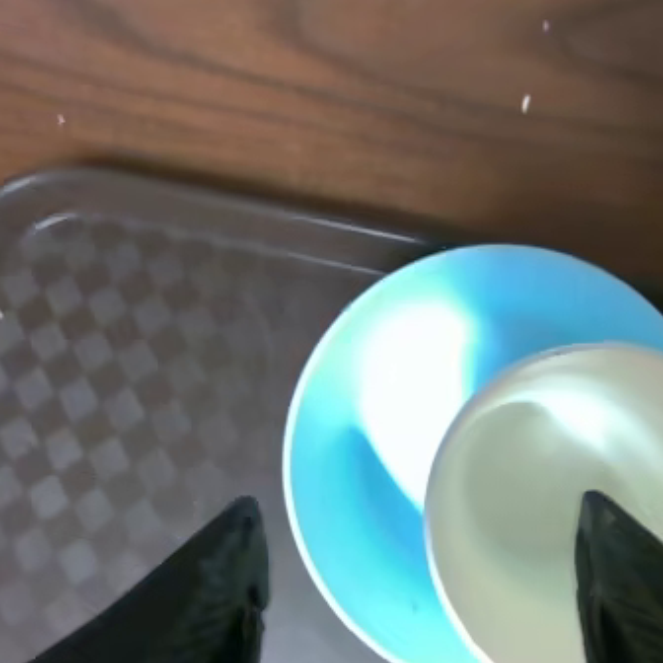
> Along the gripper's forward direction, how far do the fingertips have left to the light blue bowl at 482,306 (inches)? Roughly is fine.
About 4 in, forward only.
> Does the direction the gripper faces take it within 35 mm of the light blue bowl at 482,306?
yes
